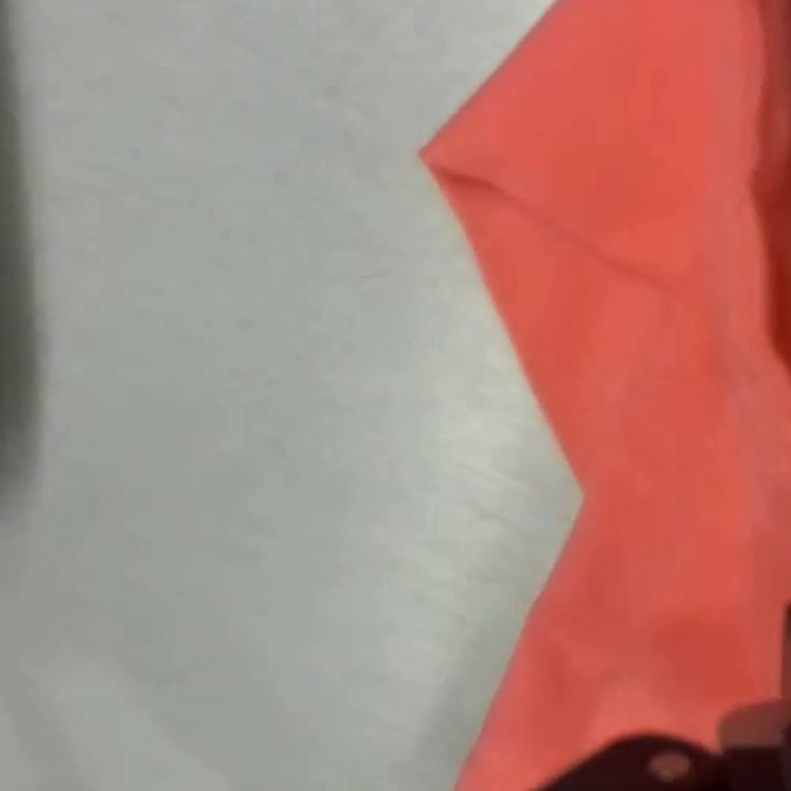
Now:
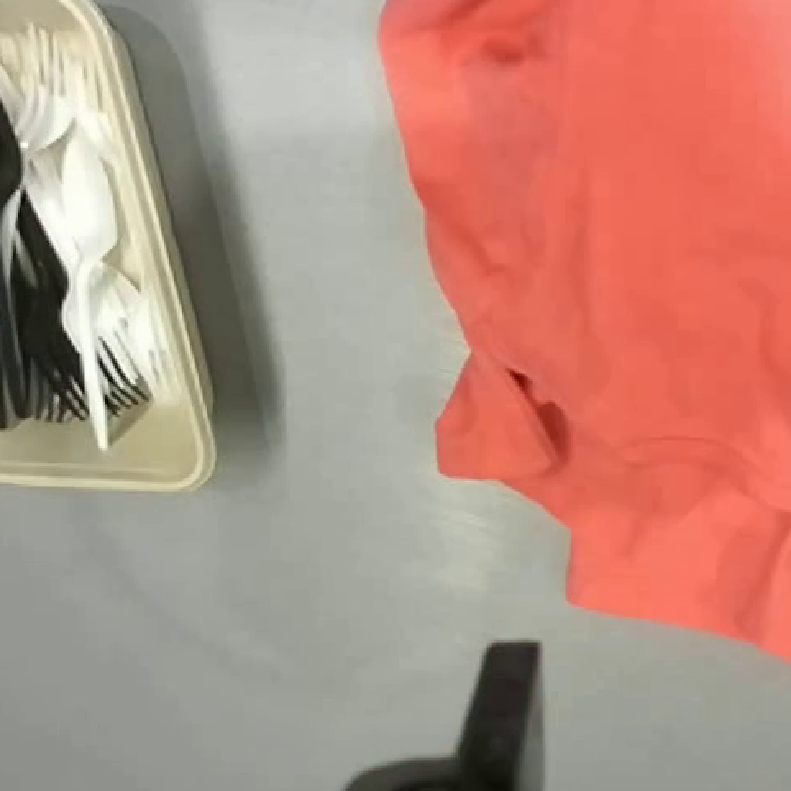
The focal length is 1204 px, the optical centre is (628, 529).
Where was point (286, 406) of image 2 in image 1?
[45, 412]
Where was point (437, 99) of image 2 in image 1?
out of view
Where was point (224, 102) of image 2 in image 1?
out of view
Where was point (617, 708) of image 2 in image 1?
out of view
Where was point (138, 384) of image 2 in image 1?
out of view
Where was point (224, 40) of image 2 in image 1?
out of view
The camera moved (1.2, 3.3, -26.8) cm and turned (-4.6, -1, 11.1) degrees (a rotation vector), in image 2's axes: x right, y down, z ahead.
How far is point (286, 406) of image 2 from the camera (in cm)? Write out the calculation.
In image 1: (45, 412)
Lens distortion: small
Without the rotation = (45, 412) rotated by (4.6, 1, -11.1) degrees = (46, 428)
Disparity in x = 46 - 286 = -240 px
Pixels from centre = 46 - 628 = -582 px
Depth = (focal length * move right - pixels from centre * move ahead) / disparity = (1204 * 1.2 - (-582) * (-26.8)) / (-240) = (1444.8 - 15597.6) / (-240) = -14152.8 / (-240) = 59.0 cm
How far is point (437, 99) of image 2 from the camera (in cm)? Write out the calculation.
In image 1: out of view, so can't triangulate
Depth: about 48.0 cm
